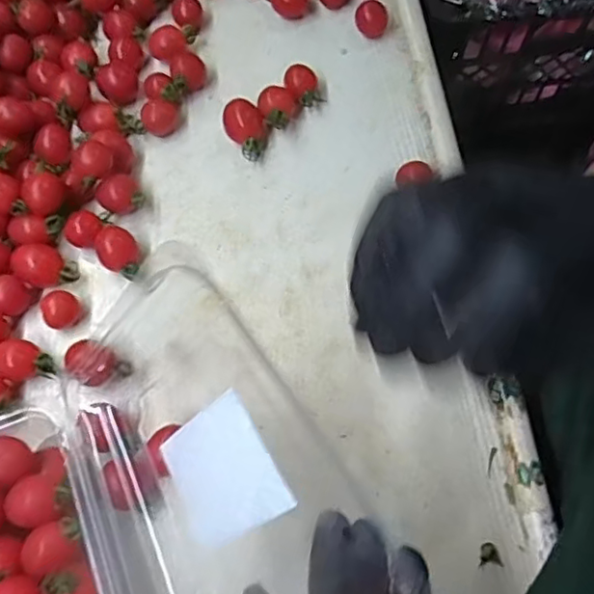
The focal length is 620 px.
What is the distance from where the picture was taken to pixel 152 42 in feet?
1.697

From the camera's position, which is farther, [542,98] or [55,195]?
[542,98]

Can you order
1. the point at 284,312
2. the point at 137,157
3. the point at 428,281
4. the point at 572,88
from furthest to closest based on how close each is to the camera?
the point at 572,88, the point at 137,157, the point at 284,312, the point at 428,281

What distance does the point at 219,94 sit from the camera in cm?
50.8

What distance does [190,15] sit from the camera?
1.721 ft

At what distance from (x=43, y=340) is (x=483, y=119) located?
0.525 metres

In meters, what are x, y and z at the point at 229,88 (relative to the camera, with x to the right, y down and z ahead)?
(-0.056, -0.171, 0.507)

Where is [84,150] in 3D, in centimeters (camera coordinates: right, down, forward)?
(-15.3, -10.5, 44.6)

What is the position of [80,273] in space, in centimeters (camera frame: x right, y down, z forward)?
(-15.7, -1.7, 44.9)

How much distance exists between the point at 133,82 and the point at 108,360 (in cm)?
22.9

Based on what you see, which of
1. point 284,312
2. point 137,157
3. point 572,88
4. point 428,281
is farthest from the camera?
point 572,88

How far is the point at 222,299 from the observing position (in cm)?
44.0

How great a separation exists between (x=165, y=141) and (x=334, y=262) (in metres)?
0.173

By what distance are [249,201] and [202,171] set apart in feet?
0.153

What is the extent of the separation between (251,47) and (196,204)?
154 millimetres

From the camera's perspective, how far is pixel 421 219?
0.188 meters

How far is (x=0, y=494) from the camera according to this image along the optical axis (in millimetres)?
347

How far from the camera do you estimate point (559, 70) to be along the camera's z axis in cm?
62.9

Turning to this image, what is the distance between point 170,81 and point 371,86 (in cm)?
16.3

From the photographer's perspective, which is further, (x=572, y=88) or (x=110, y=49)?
(x=572, y=88)

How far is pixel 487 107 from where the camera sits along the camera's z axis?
69.0cm

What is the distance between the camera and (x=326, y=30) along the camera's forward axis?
530mm
